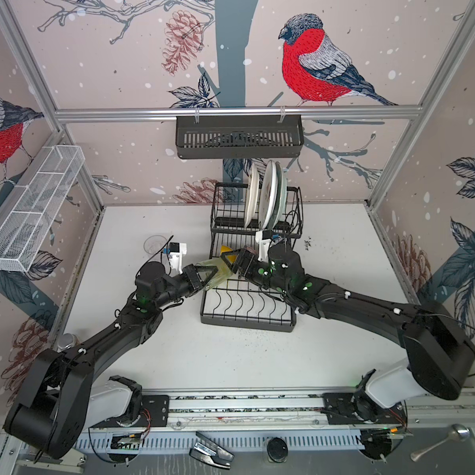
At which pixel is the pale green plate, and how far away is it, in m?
(282, 183), 0.755 m
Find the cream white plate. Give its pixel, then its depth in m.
(252, 196), 0.764 m
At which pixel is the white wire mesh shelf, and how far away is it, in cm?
(38, 203), 81.1 cm
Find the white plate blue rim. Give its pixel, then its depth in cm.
(268, 207), 75.7 cm
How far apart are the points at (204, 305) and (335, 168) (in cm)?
74.5
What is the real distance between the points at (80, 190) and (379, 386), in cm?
115.9
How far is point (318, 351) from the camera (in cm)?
84.2
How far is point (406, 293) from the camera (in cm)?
99.7
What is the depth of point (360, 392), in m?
0.656
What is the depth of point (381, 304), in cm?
51.6
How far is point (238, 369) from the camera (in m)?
0.817
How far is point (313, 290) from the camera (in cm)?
62.4
